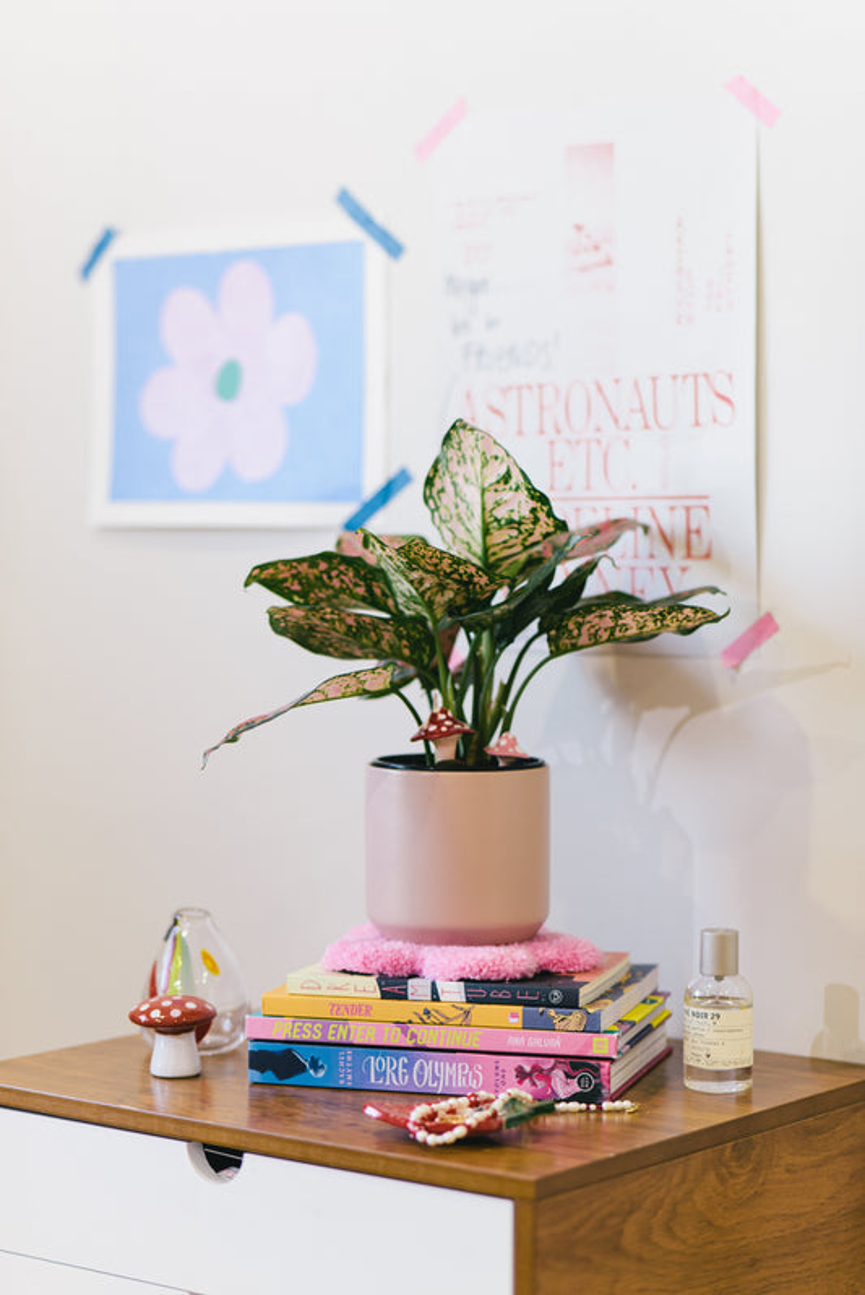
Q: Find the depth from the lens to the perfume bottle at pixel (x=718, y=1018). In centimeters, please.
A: 155.8 centimeters
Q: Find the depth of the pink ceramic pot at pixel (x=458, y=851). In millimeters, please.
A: 1602 millimeters
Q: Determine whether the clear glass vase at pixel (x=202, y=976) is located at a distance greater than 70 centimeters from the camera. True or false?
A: true
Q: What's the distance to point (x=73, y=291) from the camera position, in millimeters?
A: 2026 millimeters
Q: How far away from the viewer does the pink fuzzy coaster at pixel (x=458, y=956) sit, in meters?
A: 1.585 meters
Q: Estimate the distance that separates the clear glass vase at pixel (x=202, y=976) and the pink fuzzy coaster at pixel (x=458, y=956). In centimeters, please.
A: 22.6 centimeters
